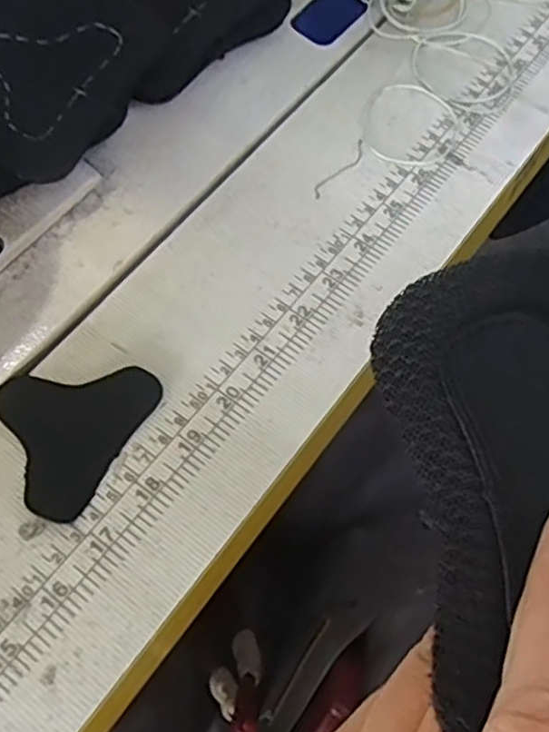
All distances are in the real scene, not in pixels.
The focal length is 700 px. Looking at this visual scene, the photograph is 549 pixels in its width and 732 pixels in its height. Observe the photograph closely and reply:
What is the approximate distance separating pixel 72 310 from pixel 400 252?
156 mm

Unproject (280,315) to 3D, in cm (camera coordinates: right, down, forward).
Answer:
(0.3, -2.3, 32.3)

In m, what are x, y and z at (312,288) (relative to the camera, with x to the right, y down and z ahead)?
(0.018, -0.037, 0.328)

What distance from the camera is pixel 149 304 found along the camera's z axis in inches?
12.87

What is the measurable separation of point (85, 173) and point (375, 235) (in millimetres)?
144

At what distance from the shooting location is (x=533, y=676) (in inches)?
4.00

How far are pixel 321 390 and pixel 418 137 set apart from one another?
0.517 ft

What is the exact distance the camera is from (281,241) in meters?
0.34

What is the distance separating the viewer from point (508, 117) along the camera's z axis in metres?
0.37

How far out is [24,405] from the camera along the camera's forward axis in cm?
30.4

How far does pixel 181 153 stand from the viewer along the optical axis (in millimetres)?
358

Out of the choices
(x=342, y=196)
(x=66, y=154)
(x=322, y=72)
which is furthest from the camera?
(x=322, y=72)

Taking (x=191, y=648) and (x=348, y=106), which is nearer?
(x=348, y=106)

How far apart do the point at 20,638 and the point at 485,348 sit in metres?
0.21

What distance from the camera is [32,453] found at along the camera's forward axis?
0.963ft

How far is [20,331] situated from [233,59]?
19.0 cm

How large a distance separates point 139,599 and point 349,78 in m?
0.29

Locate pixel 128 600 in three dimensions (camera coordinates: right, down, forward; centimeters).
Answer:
(-5.5, 8.8, 27.0)

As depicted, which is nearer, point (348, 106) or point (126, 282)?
point (126, 282)

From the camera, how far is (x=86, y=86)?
32.7cm

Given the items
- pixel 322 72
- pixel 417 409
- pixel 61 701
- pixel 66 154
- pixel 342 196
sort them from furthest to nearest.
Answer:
pixel 322 72 > pixel 342 196 > pixel 66 154 > pixel 61 701 > pixel 417 409

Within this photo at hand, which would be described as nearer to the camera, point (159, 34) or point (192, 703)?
point (159, 34)

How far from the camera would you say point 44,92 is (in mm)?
326
